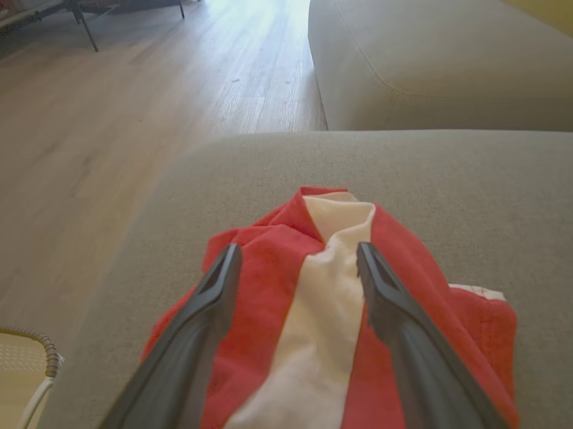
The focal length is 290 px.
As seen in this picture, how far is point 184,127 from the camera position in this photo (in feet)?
3.32

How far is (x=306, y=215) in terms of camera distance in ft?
0.58

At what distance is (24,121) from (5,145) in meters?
0.16

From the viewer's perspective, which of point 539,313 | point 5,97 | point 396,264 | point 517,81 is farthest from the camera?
point 5,97

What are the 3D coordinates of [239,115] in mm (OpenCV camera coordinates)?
(-173, -360, 1058)

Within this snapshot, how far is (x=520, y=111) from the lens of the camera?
485 mm

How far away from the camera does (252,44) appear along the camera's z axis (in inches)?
61.44

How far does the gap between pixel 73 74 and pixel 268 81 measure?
35.94 inches

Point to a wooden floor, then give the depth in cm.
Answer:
(65, 120), 105.9 cm

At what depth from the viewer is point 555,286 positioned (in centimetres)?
17.8

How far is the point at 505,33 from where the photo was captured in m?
0.63

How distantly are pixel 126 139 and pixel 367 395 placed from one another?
107.0cm

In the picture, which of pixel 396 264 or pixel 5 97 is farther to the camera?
pixel 5 97

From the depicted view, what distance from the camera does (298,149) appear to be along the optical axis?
0.31 meters

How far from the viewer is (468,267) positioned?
192 millimetres

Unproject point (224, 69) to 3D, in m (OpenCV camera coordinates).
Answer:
(-0.285, -0.668, 1.332)

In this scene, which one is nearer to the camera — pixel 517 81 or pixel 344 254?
pixel 344 254

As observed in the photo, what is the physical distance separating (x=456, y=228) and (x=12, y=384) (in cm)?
55.7
